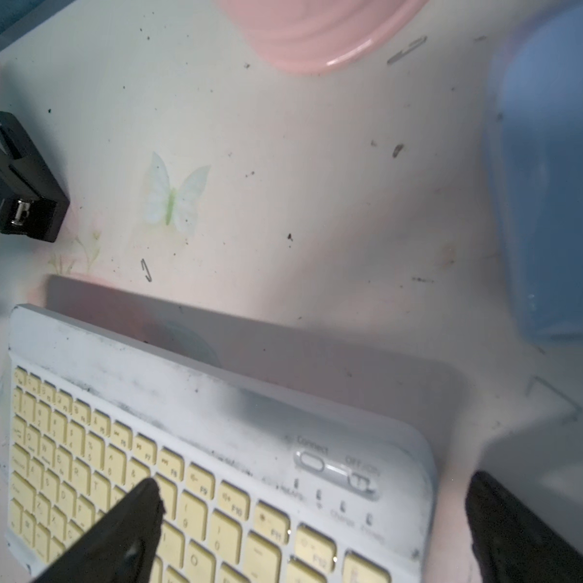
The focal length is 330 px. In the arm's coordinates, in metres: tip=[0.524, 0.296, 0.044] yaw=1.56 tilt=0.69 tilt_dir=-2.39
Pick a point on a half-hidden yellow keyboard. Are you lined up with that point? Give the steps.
Half-hidden yellow keyboard: pixel (293, 517)
Going straight down, the gripper lands at: (321, 475)
Offset right in the picture ≈ -0.011 m
Offset up in the picture ≈ -0.016 m
Picture right, in the arm's axes = (cos(yaw), sin(yaw)) = (cos(1.56), sin(1.56)) = (0.011, 1.000)
Picture up, in the arm's axes = (-sin(yaw), cos(yaw)) = (-1.000, 0.011)
Move = offset right × picture right + offset up × picture up = -0.011 × (0.011, 1.000) + (-0.016) × (-1.000, 0.011) = (0.016, -0.011) m
Target = tip + move = (0.524, 0.296) + (0.016, -0.011) = (0.540, 0.285) m
Length of the move = √(0.016² + (-0.011)²) = 0.019 m
Lined up (within 0.02 m)? 0.019 < 0.02, so yes
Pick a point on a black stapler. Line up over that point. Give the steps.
Black stapler: pixel (5, 179)
Going straight down, the gripper lands at: (321, 475)
Offset right in the picture ≈ -0.190 m
Offset up in the picture ≈ 0.114 m
Picture right, in the arm's axes = (cos(yaw), sin(yaw)) = (cos(1.56), sin(1.56)) = (0.011, 1.000)
Picture up, in the arm's axes = (-sin(yaw), cos(yaw)) = (-1.000, 0.011)
Move = offset right × picture right + offset up × picture up = -0.190 × (0.011, 1.000) + 0.114 × (-1.000, 0.011) = (-0.116, -0.189) m
Target = tip + move = (0.524, 0.296) + (-0.116, -0.189) = (0.408, 0.107) m
Length of the move = √((-0.116)² + (-0.189)²) = 0.222 m
Lined up to begin with (within 0.02 m)? 0.222 ≥ 0.02, so no
